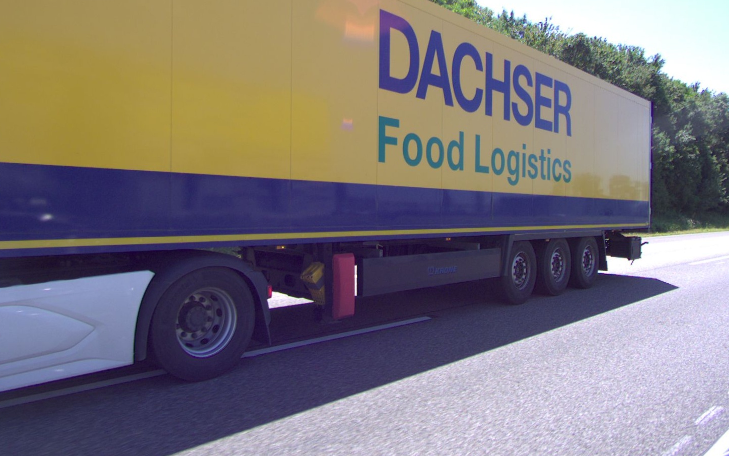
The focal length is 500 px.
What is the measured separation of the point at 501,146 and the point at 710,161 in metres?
60.2

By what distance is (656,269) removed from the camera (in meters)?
13.1

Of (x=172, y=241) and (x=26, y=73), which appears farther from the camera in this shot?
(x=172, y=241)

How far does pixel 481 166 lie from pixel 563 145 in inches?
102

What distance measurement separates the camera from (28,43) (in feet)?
10.6

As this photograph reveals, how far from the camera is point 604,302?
27.6 feet

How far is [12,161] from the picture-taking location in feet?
10.6

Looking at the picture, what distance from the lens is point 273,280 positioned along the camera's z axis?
23.8 feet

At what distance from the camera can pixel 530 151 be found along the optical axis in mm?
8077

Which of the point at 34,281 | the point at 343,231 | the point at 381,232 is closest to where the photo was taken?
the point at 34,281

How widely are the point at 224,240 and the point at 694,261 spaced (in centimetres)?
1546

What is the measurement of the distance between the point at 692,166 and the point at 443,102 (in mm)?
52822

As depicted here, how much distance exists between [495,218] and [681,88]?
5873 centimetres

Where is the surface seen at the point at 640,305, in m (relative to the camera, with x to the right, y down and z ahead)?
(4.31, 1.16, 8.18)

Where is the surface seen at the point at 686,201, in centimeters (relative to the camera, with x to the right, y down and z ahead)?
(3155, -259, 5110)

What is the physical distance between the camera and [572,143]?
29.8 feet

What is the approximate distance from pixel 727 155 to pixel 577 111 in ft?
201

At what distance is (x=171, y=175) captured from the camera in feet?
13.0

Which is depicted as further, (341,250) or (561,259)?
(561,259)

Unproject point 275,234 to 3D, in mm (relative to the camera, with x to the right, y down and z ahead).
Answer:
(-832, 54, 4640)

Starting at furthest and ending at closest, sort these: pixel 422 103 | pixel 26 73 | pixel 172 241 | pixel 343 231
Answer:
1. pixel 422 103
2. pixel 343 231
3. pixel 172 241
4. pixel 26 73

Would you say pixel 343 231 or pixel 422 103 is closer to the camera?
pixel 343 231

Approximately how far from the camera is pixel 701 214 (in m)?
51.9
